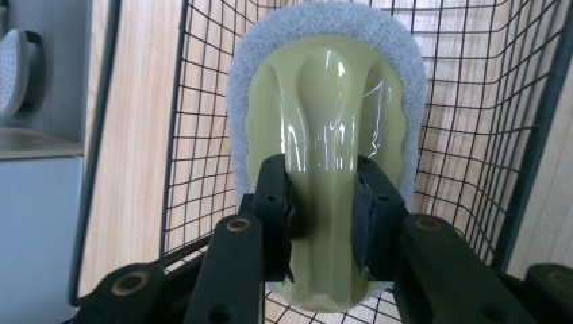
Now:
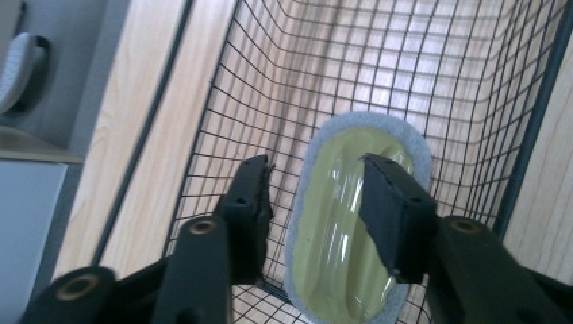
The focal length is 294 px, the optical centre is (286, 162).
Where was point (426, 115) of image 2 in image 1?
[435, 33]
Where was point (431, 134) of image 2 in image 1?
[443, 55]
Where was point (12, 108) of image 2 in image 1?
[20, 109]
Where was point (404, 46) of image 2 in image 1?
out of view
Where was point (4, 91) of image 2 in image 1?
[8, 92]
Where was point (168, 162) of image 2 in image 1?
[164, 134]
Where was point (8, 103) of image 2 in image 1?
[15, 104]
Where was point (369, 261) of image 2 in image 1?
hidden
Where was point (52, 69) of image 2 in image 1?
[48, 64]
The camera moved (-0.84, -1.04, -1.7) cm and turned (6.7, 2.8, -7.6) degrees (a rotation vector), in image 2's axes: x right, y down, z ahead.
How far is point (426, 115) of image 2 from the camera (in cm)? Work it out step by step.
In image 1: (435, 33)
Lens distortion: small
With the camera's turn undone = (435, 33) rotated by (-6.7, -2.8, 7.6) degrees = (425, 93)
Parallax in y = 93 - 115 = -22 px
Pixels from centre = 93 - 162 = -69 px
Depth = (focal length · move down - pixels from centre · move ahead) / parallax = (294 · (-1.04) - (-69) · (-1.7)) / (-22) = (-305.76 - 117.3) / (-22) = -423.06 / (-22) = 19.2 cm
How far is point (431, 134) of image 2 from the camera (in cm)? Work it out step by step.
In image 1: (443, 55)
Lens distortion: small
With the camera's turn undone = (443, 55) rotated by (-6.7, -2.8, 7.6) degrees = (430, 114)
Parallax in y = 114 - 134 = -20 px
Pixels from centre = 114 - 162 = -48 px
Depth = (focal length · move down - pixels from centre · move ahead) / parallax = (294 · (-1.04) - (-48) · (-1.7)) / (-20) = (-305.76 - 81.6) / (-20) = -387.36 / (-20) = 19.4 cm
